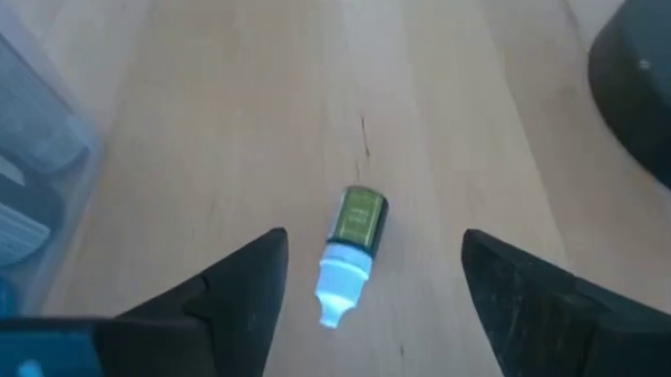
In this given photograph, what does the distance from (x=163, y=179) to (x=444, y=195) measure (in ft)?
0.39

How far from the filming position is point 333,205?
0.15m

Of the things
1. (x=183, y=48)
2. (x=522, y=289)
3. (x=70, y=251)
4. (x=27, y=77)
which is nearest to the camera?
(x=522, y=289)

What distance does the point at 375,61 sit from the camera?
186mm

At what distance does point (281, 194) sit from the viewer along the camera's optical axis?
0.493 ft

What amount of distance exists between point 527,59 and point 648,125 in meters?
0.07

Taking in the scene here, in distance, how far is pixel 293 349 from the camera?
12.2 cm

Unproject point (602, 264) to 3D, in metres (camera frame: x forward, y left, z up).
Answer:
(0.136, -0.103, -0.029)

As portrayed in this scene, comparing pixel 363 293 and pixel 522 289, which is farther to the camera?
pixel 363 293

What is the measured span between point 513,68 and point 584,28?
0.06 metres

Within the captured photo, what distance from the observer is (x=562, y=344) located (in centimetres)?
6.3

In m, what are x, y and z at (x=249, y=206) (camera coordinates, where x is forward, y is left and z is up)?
(0.148, 0.035, -0.007)

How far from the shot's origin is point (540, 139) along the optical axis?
0.16 meters

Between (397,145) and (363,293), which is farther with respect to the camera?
(397,145)

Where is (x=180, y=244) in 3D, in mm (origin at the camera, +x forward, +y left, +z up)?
(140, 60, -22)

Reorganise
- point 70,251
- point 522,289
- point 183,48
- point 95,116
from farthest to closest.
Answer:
1. point 183,48
2. point 95,116
3. point 70,251
4. point 522,289

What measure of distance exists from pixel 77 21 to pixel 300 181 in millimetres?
163

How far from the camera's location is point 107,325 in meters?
0.04

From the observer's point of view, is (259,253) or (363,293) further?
(363,293)

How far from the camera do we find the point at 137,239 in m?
0.14

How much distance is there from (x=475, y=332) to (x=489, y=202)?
2.09 inches

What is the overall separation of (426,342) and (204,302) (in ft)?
0.28

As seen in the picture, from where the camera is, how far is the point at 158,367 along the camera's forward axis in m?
0.05
